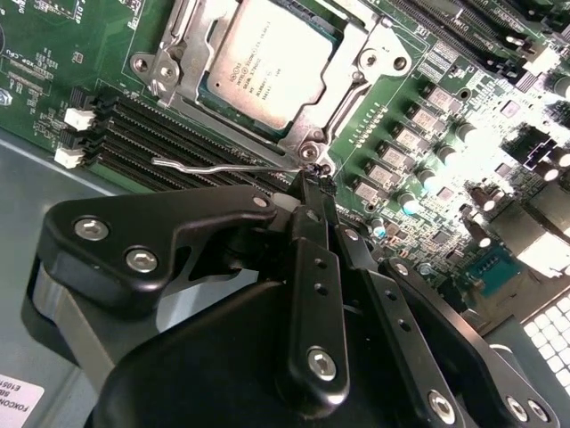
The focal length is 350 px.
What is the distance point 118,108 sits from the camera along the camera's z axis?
0.16 m

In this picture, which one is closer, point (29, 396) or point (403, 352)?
point (403, 352)

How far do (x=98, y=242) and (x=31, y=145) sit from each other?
139 millimetres

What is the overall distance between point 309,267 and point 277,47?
93mm

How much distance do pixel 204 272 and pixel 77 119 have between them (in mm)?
93

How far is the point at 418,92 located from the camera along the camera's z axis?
5.96 inches

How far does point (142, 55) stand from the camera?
0.15m

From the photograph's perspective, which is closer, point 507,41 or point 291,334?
point 291,334

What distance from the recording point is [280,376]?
6.2cm

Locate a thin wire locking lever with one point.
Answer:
(240, 168)

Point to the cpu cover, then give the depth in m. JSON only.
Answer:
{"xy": [352, 85], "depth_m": 0.147}

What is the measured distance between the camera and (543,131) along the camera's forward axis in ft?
0.52

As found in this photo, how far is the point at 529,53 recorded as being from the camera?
12.8 cm

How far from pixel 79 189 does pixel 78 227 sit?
0.11 meters

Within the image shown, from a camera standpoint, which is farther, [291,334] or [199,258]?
[199,258]

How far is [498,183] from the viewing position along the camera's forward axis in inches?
6.74

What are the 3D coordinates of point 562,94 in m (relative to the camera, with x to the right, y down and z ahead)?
(0.115, -0.049, 0.144)

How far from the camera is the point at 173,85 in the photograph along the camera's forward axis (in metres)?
0.15

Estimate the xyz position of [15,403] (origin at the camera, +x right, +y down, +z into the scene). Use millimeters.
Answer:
(-74, 53, 96)
